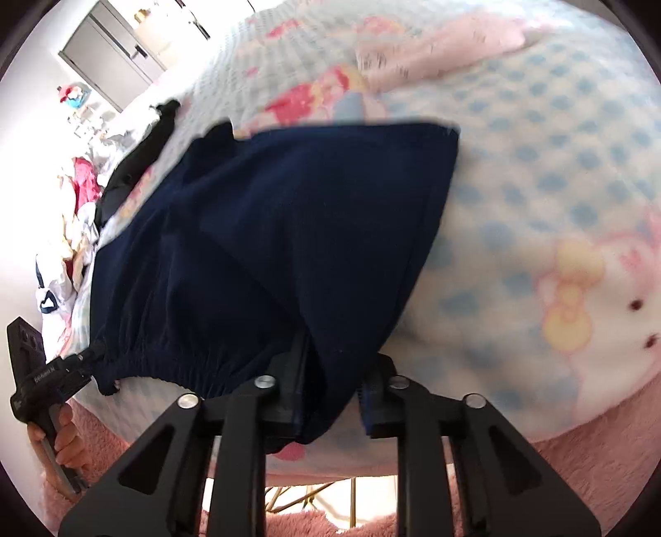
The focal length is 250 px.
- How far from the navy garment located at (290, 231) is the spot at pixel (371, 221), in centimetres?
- Just about 4 cm.
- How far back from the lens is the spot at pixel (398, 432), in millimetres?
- 65 mm from the camera.
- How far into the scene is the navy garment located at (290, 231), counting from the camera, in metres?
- Roughly 0.13 m.
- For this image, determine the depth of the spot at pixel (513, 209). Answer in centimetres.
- It's about 11 cm away.
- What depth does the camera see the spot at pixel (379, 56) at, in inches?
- Its depth is about 9 in.
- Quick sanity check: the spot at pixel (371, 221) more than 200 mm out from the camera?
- no
